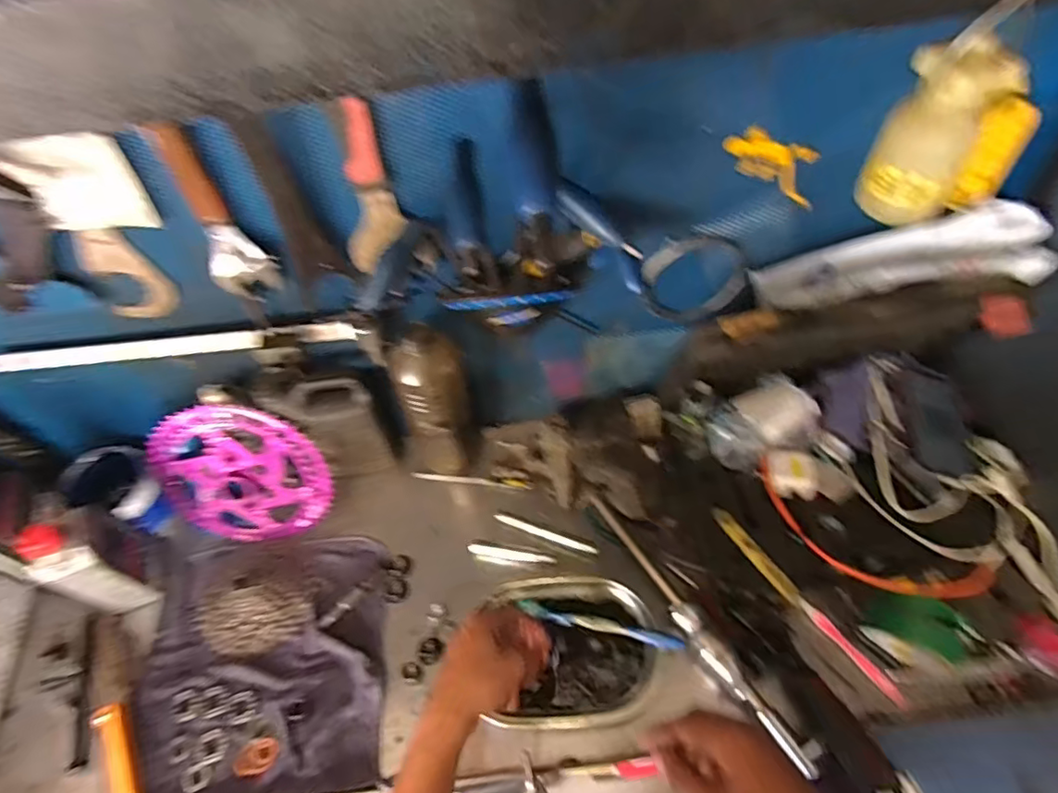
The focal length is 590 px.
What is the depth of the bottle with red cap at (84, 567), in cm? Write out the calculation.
Edges: (15, 538), (154, 603)
True size across the line of sight ≈ 17.3 cm
Size in pixels = √((154 - 15)² + (603 - 538)²) = 153 px
Distance = focal length · true size / size in pixels = 590 · 17.3 / 153 = 66.7 cm
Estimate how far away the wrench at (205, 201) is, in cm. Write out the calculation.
Edges: (143, 128), (259, 289)
True size across the line of sight ≈ 17.4 cm
Size in pixels = √((259 - 143)² + (289 - 128)²) = 198 px
Distance = focal length · true size / size in pixels = 590 · 17.4 / 198 = 51.8 cm
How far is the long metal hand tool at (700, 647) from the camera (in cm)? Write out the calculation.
Edges: (588, 498), (815, 779)
True size across the line of sight ≈ 39.5 cm
Size in pixels = √((815 - 588)² + (779 - 498)²) = 361 px
Distance = focal length · true size / size in pixels = 590 · 39.5 / 361 = 64.6 cm
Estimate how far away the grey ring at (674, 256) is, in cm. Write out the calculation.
Edges: (642, 278), (747, 278)
True size across the line of sight ≈ 11.8 cm
Size in pixels = 747 - 642 = 105 px
Distance = focal length · true size / size in pixels = 590 · 11.8 / 105 = 66.3 cm
